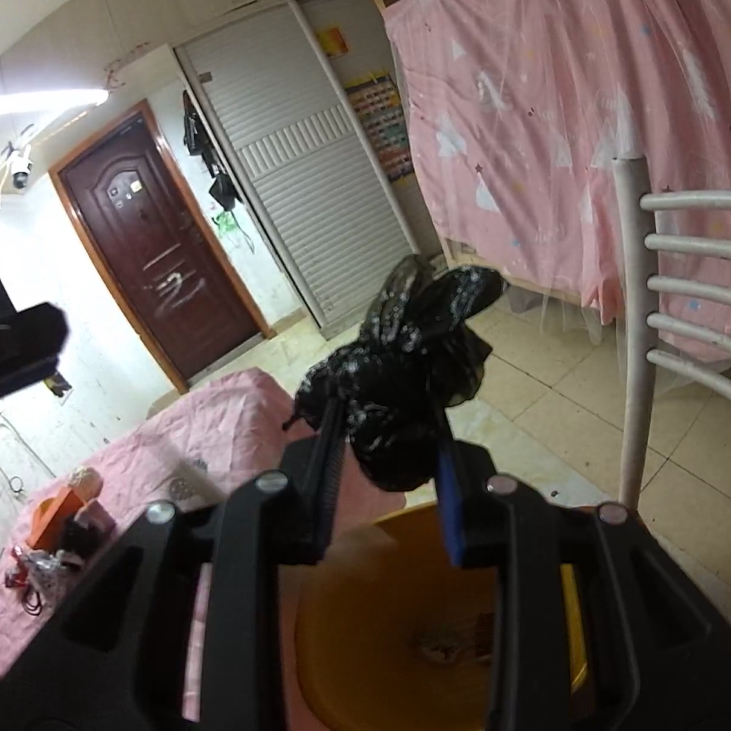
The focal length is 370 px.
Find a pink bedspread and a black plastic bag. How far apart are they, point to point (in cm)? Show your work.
Pink bedspread: pixel (544, 61), depth ≈ 79.8 cm
Black plastic bag: pixel (413, 361), depth ≈ 10.8 cm
Offset across the image ≈ 89.9 cm
Depth offset = 79.8 − 10.8 = 69.0 cm
Straight-line distance = √(offset across the image² + depth offset²) = √(89.9² + 69.0²) = 113.3 cm
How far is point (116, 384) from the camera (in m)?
2.135
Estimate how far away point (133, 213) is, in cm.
217.3
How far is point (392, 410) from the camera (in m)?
0.106
